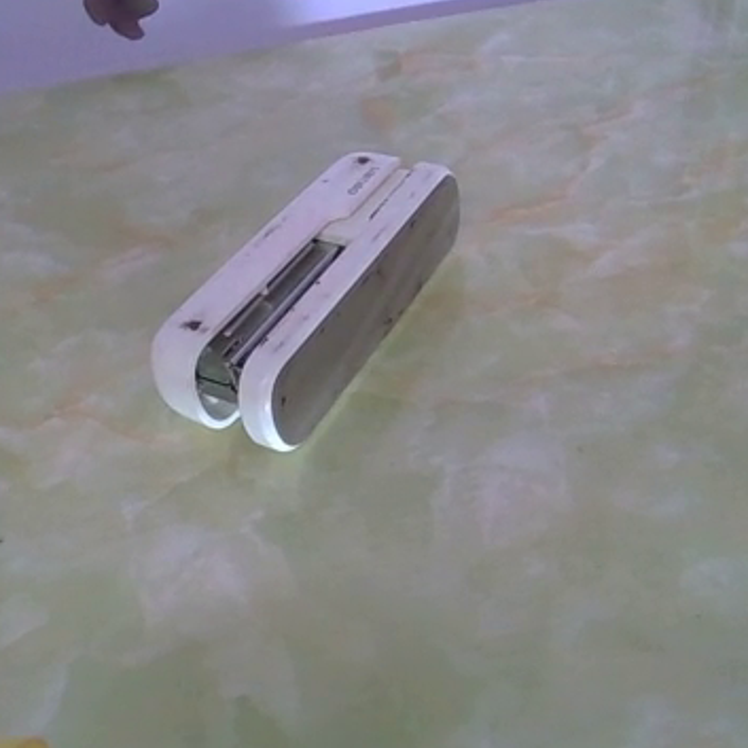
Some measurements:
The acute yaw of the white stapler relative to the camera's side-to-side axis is 60°.
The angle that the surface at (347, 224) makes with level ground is 3°.
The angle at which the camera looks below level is 43°.
